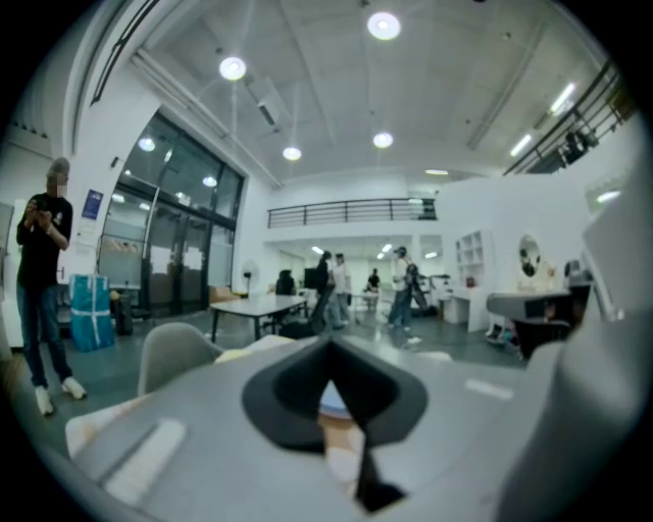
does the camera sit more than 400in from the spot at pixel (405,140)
No.
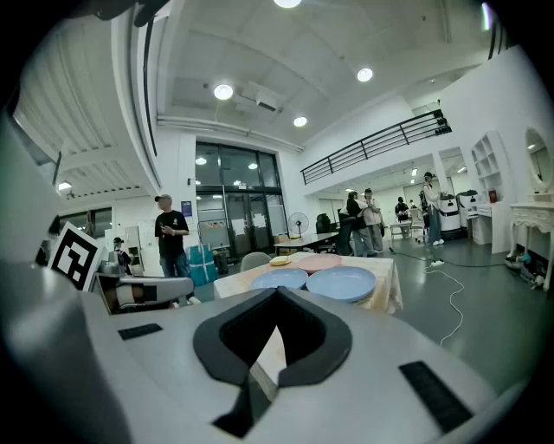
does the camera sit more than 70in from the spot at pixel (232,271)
Yes.
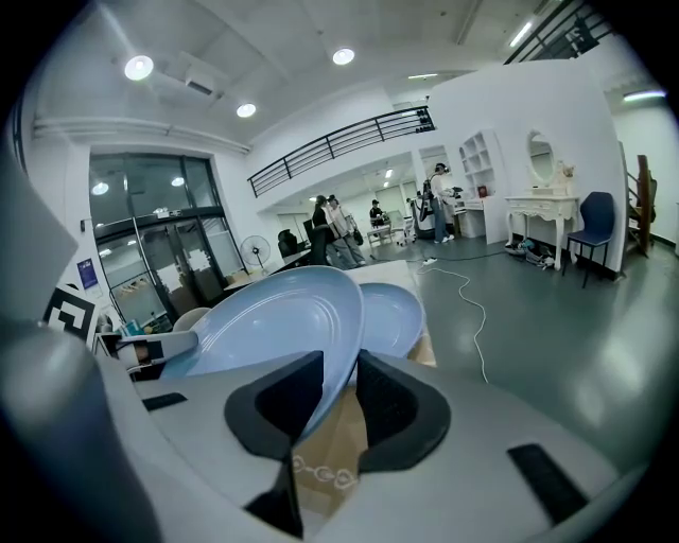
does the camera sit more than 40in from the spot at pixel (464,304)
Yes.
